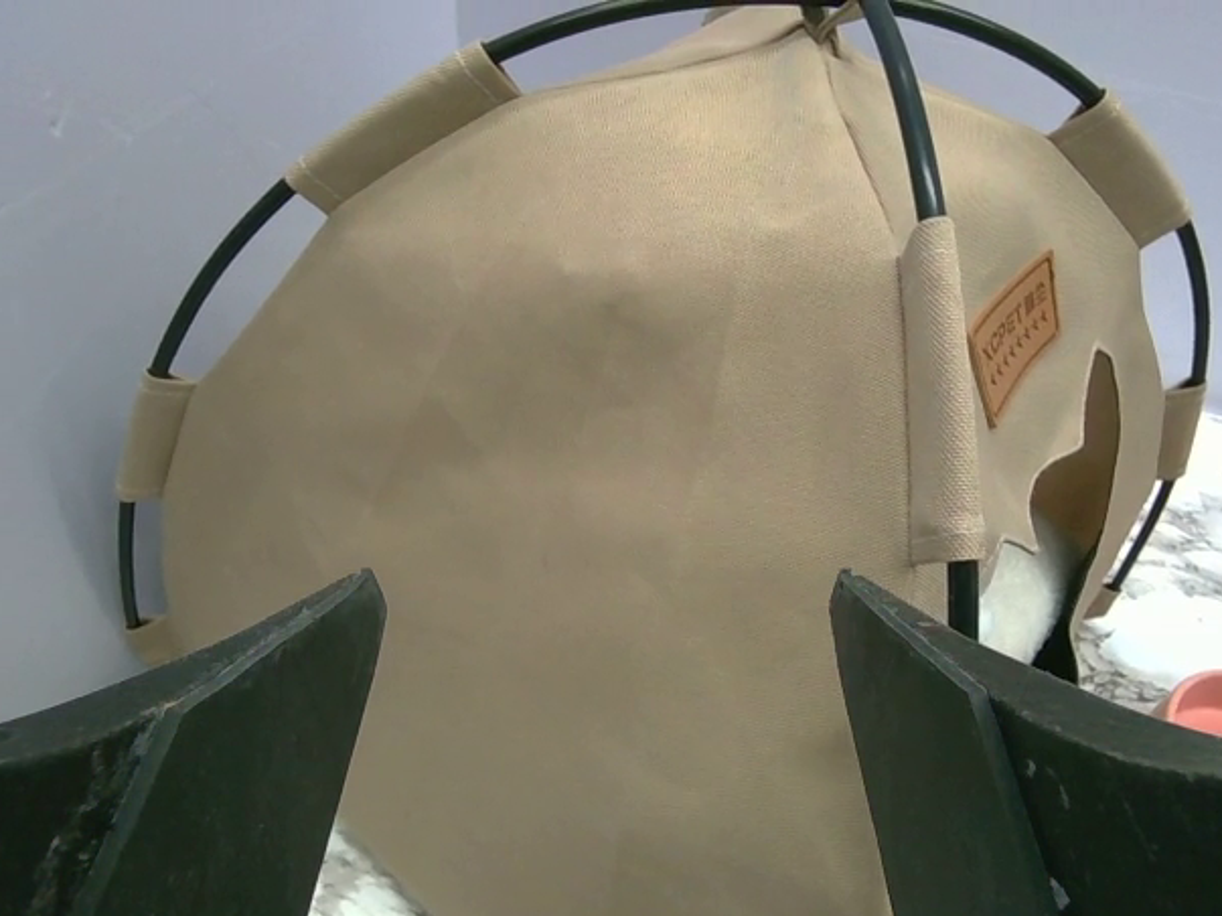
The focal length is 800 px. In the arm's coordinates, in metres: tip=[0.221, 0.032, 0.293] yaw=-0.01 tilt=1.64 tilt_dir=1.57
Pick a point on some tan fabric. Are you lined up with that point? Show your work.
Tan fabric: at (582, 379)
Where the gripper would land, going straight down: (557, 886)
Error right in the image ≈ -0.007 m, ignoring height (the point only appears right of the landing spot because of the viewpoint)
Error up in the image ≈ 0.089 m
Image right, in the arm's axes = (cos(yaw), sin(yaw)) = (cos(-0.01), sin(-0.01)) = (1.000, -0.010)
Image up, in the arm's axes = (-sin(yaw), cos(yaw)) = (0.010, 1.000)
Move = error right × image right + error up × image up = -0.007 × (1.000, -0.010) + 0.089 × (0.010, 1.000) = (-0.006, 0.089) m
Target = tip + move = (0.221, 0.032) + (-0.006, 0.089) = (0.215, 0.121) m
Distance to move = √((-0.006)² + 0.089²) = 0.089 m
Lined up (within 0.02 m)? 0.089 ≥ 0.02, so no
